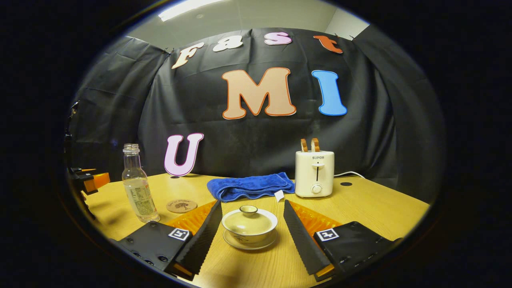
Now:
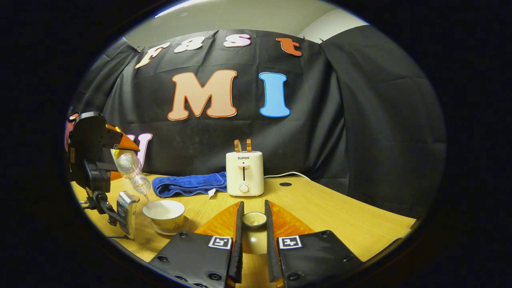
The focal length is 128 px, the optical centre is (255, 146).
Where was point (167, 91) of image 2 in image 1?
[218, 89]
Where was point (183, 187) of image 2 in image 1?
[248, 190]
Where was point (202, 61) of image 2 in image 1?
[249, 59]
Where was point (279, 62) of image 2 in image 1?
[325, 60]
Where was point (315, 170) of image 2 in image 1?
[370, 169]
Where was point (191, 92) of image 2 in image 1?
[246, 90]
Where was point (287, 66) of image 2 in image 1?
[334, 64]
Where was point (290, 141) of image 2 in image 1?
[349, 140]
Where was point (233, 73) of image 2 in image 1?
[286, 70]
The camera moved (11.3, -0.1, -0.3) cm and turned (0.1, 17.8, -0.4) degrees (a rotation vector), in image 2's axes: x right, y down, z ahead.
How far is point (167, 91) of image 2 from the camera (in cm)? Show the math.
Same point in image 1: (218, 89)
Lens distortion: too large to triangulate
Estimated depth ~ 58.3 cm
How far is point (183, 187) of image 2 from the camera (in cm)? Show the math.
Same point in image 1: (248, 190)
Lens distortion: too large to triangulate
Estimated depth ~ 41.1 cm
